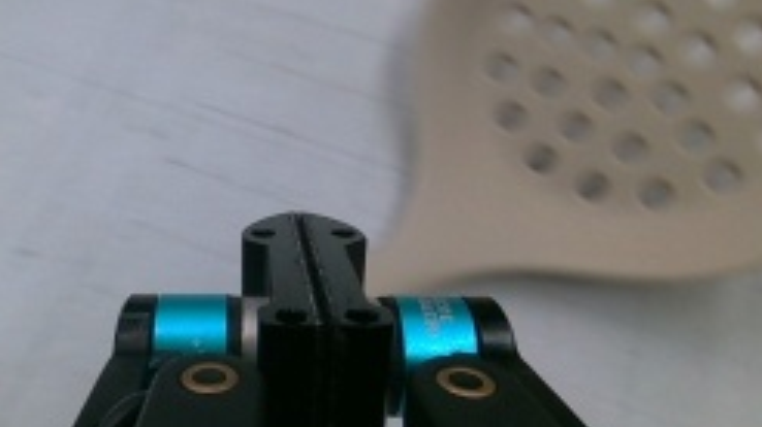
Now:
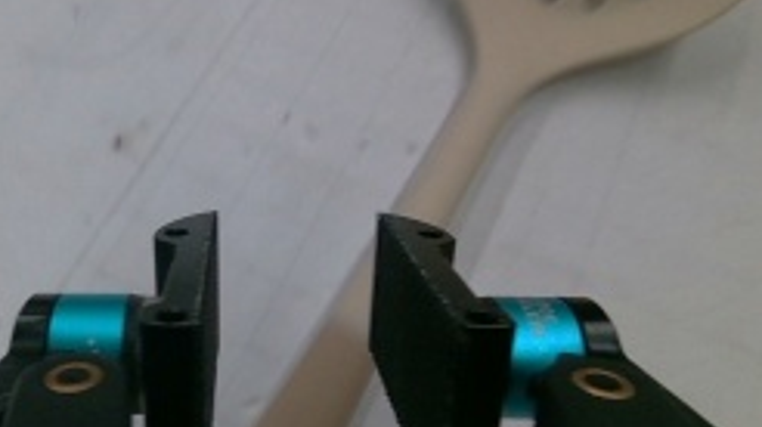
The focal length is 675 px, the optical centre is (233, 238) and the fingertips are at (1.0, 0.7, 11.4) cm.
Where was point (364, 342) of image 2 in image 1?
out of view
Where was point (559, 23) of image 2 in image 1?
[535, 197]
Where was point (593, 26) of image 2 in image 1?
[576, 219]
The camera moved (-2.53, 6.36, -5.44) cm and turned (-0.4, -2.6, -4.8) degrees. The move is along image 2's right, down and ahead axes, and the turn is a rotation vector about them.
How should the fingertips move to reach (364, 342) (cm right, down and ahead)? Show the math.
Match in image 1: out of view, so can't triangulate
Depth by eye ≈ 17.8 cm
Right of the camera = (x - centre x) * depth / focal length = (364 - 233) * 17.8 / 675 = 3.5 cm
Down from the camera = (y - centre y) * depth / focal length = (342 - 238) * 17.8 / 675 = 2.7 cm
From the fingertips = (right, down, depth) - fingertips = (3.5, 2.7, 17.8) - (1.0, 0.7, 11.4) = (2.5, 2.0, 6.4) cm
Between the fingers? no
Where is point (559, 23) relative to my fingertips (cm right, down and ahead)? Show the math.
Match in image 1: (535, 197)
Lens distortion: small
With the camera's turn undone = (535, 197) rotated by (0.4, 2.6, 4.8) degrees = (575, 219)
Parallax in y = 219 - 23 = 196 px
Pixels from centre = 219 - 238 = -19 px
Depth = (focal length * move down - pixels from centre * move ahead) / parallax = (675 * 6.36 - (-19) * (-5.44)) / 196 = (4293 - 103.36) / 196 = 4189.64 / 196 = 21.4 cm
Right of the camera = (x - centre x) * depth / focal length = (559 - 233) * 21.4 / 675 = 10.3 cm
Down from the camera = (y - centre y) * depth / focal length = (23 - 238) * 21.4 / 675 = -6.8 cm
From the fingertips = (right, down, depth) - fingertips = (10.3, -6.8, 21.4) - (1.0, 0.7, 11.4) = (9.3, -7.5, 10.0) cm
Between the fingers? no
